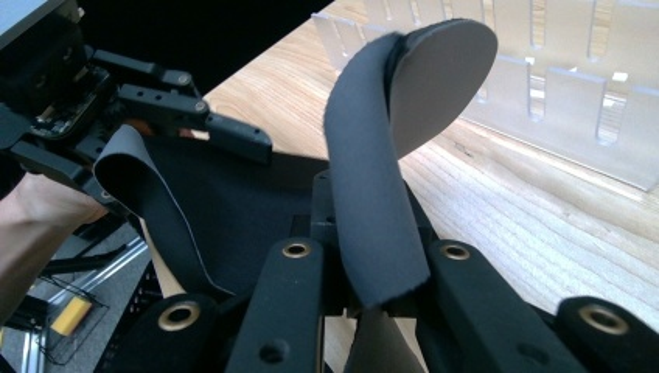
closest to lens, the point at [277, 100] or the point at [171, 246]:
The point at [171, 246].
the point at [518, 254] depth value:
0.193 metres.
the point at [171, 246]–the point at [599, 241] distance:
0.222 metres.
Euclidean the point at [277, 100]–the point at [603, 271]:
0.324 metres.
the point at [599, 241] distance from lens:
0.182 metres.
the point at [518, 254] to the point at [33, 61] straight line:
0.281 metres.
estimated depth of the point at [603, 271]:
0.173 metres.
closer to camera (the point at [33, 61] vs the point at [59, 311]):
The point at [33, 61].
